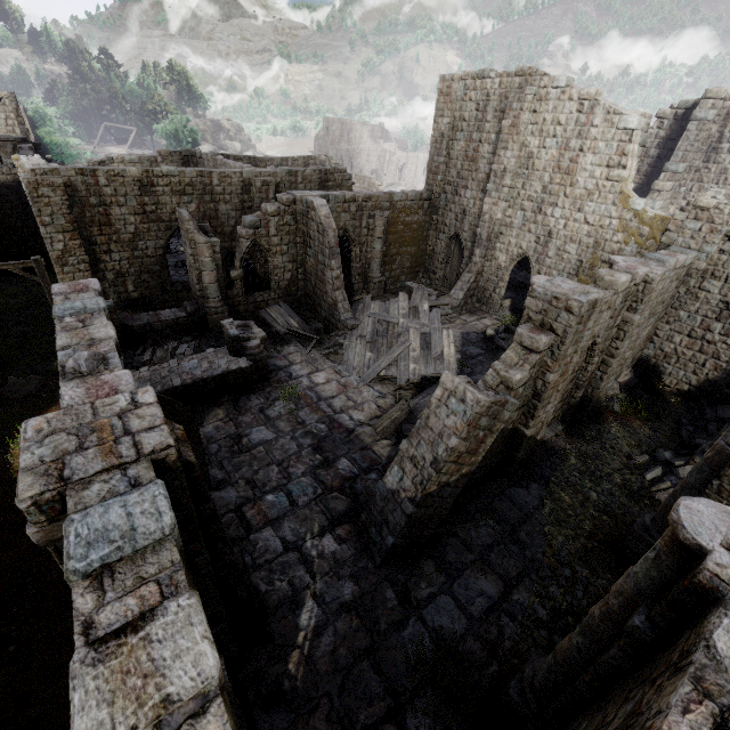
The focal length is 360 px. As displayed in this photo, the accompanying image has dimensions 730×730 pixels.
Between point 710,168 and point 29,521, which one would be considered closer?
point 29,521

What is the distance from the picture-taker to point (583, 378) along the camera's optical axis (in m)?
13.0

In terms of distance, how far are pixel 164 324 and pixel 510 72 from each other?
68.5 feet

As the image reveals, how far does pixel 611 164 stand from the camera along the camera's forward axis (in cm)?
1578

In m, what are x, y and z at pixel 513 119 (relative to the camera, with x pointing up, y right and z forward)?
(12.21, 7.39, 18.12)

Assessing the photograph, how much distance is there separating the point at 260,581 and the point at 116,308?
661 inches

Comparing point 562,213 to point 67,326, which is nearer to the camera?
point 67,326

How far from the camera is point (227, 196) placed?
1989 centimetres

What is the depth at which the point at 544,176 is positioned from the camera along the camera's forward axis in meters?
18.1

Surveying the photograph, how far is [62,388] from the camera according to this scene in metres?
4.59

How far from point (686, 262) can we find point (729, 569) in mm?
14568

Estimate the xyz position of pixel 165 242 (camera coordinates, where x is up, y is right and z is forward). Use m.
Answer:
(6.36, -10.33, 18.94)

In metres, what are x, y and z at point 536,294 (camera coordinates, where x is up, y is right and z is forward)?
(1.80, 4.39, 9.34)

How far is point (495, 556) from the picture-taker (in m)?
9.44

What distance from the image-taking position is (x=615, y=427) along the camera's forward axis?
1410 centimetres

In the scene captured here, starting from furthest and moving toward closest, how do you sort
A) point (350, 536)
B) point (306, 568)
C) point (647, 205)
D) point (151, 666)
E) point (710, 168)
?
point (710, 168) → point (647, 205) → point (350, 536) → point (306, 568) → point (151, 666)

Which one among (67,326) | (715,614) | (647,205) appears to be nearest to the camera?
(715,614)

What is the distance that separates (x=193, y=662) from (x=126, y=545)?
3.58ft

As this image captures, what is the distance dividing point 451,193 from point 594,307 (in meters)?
16.6

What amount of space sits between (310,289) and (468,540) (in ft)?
48.2

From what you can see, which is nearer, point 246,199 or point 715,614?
point 715,614

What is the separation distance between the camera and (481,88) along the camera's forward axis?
63.6 ft

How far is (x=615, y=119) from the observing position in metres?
15.3
